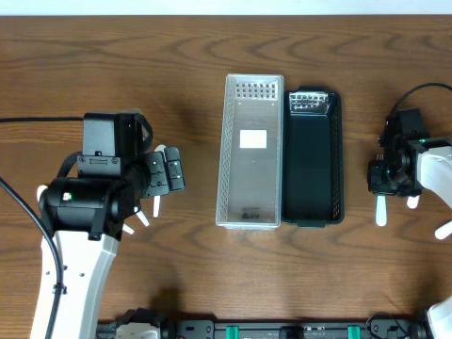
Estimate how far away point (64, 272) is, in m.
0.421
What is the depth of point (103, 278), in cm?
45.8
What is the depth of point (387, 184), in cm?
82.2
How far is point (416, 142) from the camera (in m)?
0.677
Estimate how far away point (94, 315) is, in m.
0.444
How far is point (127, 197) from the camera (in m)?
0.485
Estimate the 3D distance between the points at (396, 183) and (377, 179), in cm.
5.6
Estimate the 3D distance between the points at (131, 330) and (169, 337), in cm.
7.3
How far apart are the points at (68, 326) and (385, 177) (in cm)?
59.9
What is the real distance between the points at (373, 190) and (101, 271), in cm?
54.3
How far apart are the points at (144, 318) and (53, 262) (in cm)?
30.6
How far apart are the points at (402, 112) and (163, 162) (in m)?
0.410
